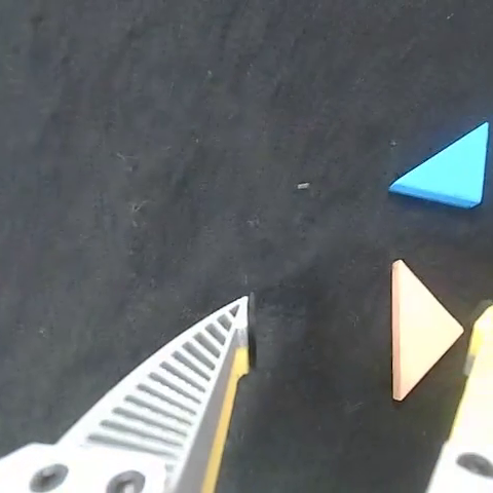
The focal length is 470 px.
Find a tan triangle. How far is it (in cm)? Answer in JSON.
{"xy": [418, 329], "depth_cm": 16.5}
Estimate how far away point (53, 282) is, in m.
0.160
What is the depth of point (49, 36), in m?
0.174
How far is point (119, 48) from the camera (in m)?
0.177
